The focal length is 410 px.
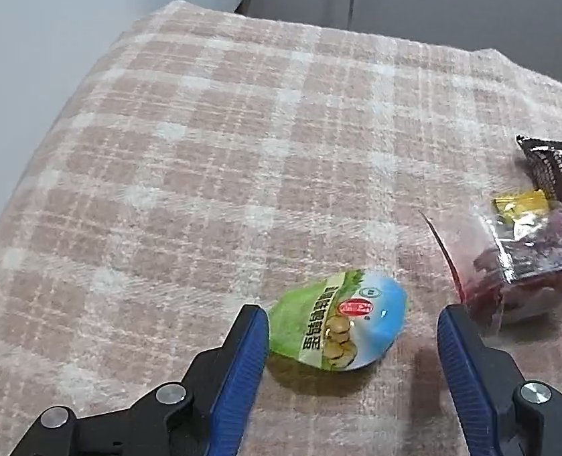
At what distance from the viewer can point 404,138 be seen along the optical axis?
190 millimetres

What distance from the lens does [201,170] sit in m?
0.174

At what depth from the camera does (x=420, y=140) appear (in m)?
0.190

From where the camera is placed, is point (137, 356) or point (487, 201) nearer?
point (137, 356)

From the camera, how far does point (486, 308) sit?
125 millimetres

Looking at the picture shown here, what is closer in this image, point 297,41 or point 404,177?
point 404,177

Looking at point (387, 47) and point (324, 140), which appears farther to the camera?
point (387, 47)

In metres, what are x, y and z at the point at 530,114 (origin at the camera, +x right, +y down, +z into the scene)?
(0.148, -0.068, 0.207)

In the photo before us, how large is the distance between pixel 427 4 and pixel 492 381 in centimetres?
65.6

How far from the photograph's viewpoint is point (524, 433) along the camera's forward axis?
63mm

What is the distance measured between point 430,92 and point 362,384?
166mm

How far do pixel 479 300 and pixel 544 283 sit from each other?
0.080 ft

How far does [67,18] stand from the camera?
0.610ft

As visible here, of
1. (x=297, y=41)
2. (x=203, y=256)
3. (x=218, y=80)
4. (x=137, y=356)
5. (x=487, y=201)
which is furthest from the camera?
(x=297, y=41)

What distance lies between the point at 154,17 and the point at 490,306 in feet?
0.853

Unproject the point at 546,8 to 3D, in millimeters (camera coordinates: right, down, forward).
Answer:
(424, -366, 505)

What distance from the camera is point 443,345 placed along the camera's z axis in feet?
0.350

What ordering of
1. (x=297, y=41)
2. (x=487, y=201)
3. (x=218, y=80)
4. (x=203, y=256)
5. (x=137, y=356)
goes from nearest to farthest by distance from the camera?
(x=137, y=356)
(x=203, y=256)
(x=487, y=201)
(x=218, y=80)
(x=297, y=41)

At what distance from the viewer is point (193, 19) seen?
242 millimetres

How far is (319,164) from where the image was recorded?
17.9 cm

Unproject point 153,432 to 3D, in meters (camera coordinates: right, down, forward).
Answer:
(-0.026, 0.039, 0.070)

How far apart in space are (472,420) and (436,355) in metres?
0.054
